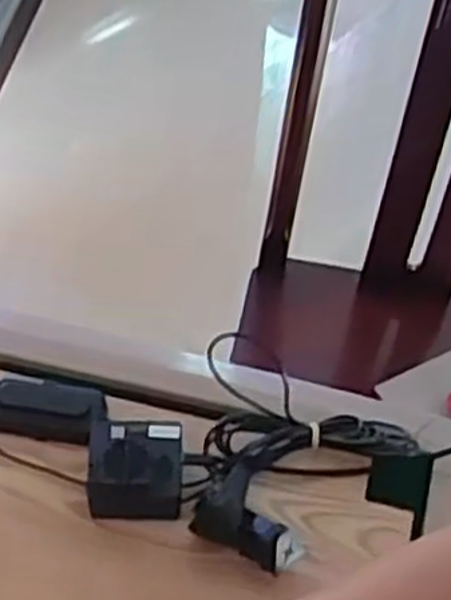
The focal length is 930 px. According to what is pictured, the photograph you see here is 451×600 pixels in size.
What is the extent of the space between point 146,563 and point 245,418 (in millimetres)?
152

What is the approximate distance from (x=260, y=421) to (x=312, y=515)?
91 millimetres

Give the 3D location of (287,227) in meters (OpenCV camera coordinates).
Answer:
(0.086, -0.099, 1.401)

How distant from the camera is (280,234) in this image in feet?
4.554

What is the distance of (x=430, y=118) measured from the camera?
1262 millimetres

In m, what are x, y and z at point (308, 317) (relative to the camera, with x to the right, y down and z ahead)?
(0.125, 0.030, 1.460)

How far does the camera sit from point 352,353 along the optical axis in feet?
4.709

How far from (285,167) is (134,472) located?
2.363ft

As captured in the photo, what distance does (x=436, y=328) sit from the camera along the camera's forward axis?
1.439 m

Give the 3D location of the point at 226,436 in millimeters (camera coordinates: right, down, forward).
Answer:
(1, 117, 797)

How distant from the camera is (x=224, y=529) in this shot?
0.714 meters

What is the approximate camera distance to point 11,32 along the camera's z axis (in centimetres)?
242.7

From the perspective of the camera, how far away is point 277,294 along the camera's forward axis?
142.5 cm

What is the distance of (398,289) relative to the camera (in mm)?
1407

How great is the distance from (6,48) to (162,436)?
1891 mm

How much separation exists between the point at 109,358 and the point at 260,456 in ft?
0.590

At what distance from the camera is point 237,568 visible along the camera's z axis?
2.444 feet

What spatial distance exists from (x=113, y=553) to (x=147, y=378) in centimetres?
18.2
